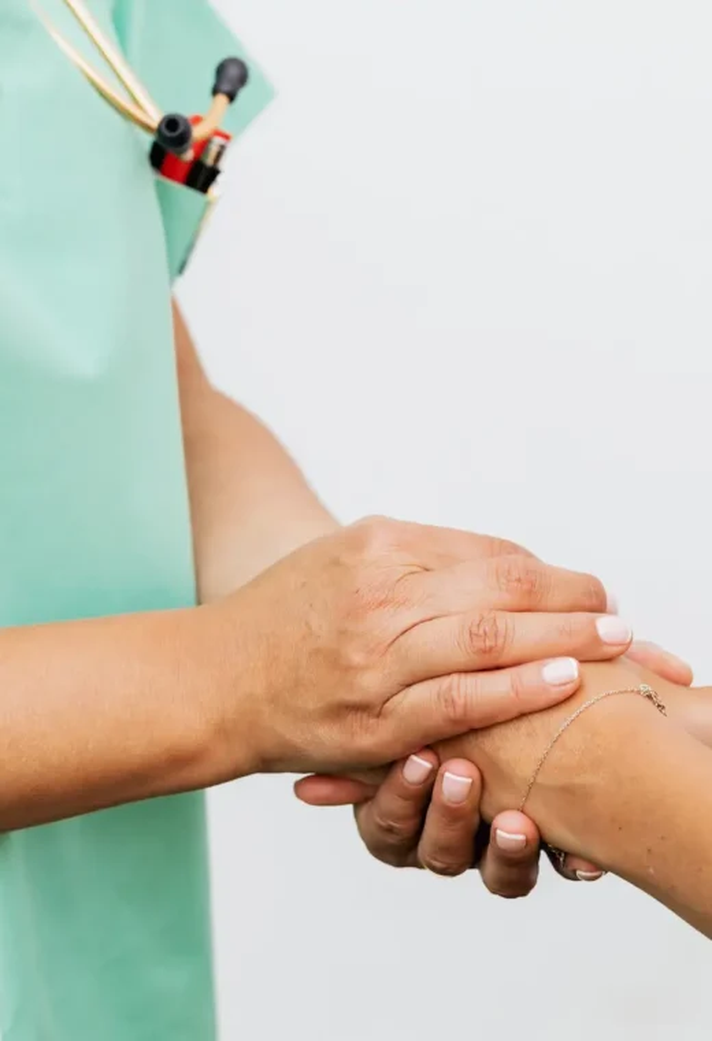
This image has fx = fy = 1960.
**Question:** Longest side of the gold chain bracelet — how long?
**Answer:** 6.9 centimeters end to end.

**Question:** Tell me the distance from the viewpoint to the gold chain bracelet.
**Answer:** About 74.4 centimeters.

